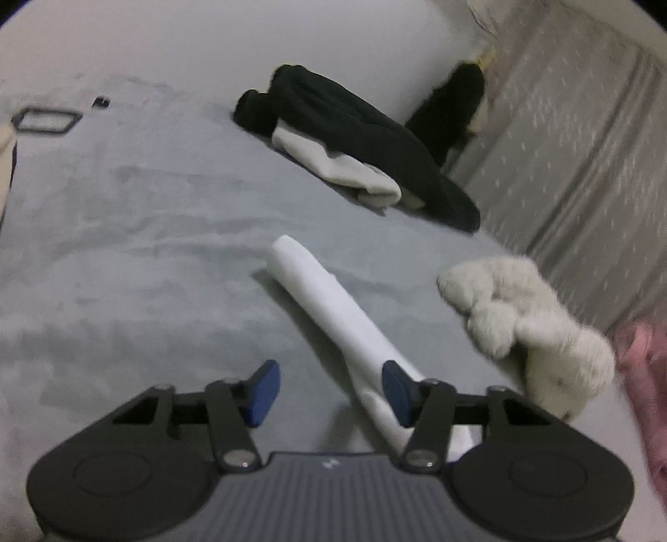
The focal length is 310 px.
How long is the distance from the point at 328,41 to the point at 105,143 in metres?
1.482

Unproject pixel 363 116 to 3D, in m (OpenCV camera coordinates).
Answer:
(0.060, -0.328, 0.506)

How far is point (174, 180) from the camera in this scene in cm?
25.4

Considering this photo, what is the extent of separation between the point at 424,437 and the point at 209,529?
0.053 meters

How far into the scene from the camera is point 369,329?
0.565 feet

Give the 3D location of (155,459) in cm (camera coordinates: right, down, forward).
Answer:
(-4.0, 3.7, 5.5)

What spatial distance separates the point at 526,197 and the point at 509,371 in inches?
76.11

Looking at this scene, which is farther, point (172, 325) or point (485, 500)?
point (172, 325)

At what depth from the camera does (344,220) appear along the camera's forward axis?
36.6 centimetres

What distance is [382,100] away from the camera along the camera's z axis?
1694 mm

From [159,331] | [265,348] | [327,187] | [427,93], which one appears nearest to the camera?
[159,331]

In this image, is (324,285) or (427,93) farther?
(427,93)

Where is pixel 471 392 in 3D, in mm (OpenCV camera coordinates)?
(115, 80, 229)

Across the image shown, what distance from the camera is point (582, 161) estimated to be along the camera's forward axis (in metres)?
1.370

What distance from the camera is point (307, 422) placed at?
14.5 cm

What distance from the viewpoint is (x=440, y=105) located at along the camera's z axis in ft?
5.688

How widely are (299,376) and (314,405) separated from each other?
0.019m

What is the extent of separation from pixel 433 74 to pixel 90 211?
2.333m

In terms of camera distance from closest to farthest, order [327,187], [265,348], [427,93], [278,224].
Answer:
[265,348], [278,224], [327,187], [427,93]

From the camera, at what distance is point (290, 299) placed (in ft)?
0.684

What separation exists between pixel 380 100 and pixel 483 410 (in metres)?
2.059

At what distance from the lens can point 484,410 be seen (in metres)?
0.084

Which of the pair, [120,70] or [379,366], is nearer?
[379,366]
